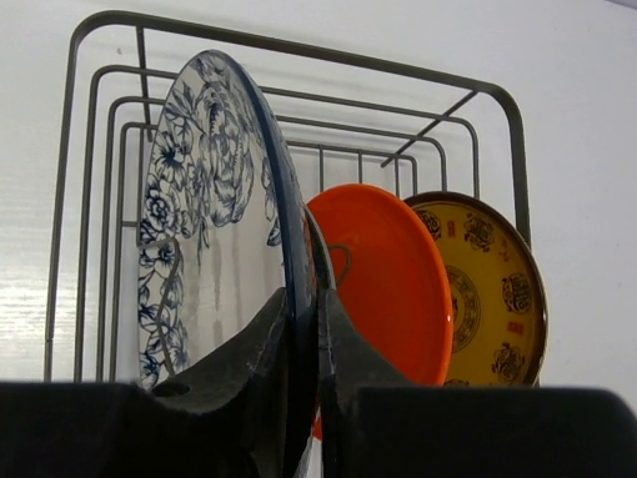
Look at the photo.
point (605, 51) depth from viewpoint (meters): 0.51
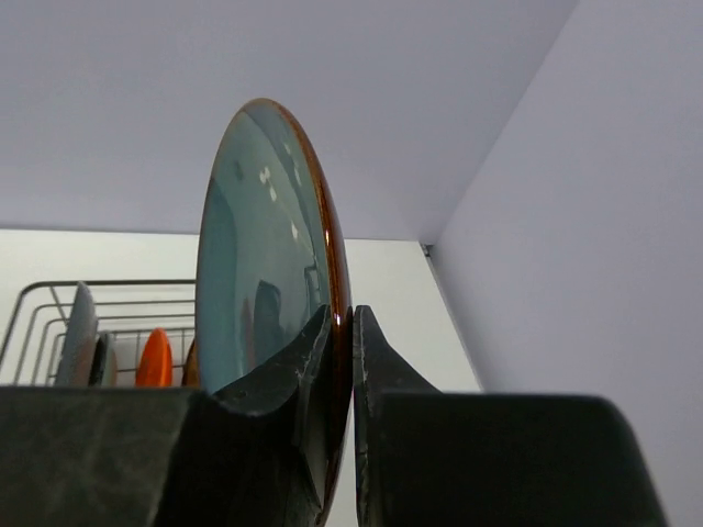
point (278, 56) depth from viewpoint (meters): 0.58
